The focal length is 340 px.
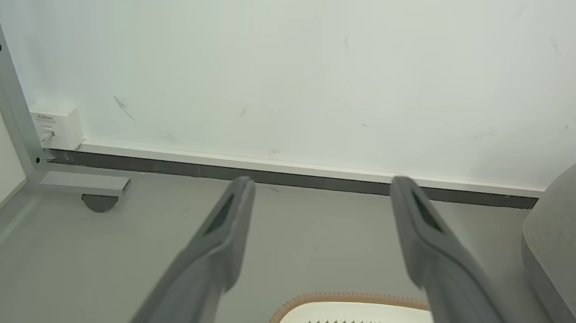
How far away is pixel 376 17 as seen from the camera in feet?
2.130

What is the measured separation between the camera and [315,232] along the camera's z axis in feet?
2.505

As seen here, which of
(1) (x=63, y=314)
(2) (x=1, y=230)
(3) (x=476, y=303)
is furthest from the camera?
(2) (x=1, y=230)

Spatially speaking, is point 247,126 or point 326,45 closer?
point 326,45

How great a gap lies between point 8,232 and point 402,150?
33.70 inches

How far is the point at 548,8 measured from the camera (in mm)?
613

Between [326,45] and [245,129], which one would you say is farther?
[245,129]

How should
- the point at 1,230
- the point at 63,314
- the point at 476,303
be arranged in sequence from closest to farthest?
the point at 476,303
the point at 63,314
the point at 1,230

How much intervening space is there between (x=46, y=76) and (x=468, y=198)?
3.461ft

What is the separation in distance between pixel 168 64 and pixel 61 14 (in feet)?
0.710

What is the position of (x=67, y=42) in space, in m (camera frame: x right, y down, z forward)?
(-0.447, -0.243, 0.712)

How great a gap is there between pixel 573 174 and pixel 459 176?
0.301 meters

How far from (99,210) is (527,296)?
92.3 centimetres

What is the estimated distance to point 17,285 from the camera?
0.604m

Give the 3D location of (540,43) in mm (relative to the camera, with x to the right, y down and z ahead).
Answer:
(522, -246, 652)

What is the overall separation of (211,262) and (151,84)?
0.754m

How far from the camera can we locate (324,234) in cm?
75.8

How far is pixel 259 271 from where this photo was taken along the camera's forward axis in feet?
2.186

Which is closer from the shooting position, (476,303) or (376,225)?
(476,303)

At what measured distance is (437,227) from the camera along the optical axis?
3.34 inches

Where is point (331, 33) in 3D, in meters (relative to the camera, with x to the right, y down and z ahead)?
(0.088, -0.256, 0.671)

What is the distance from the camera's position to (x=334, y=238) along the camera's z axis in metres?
0.754

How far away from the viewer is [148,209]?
0.778 meters
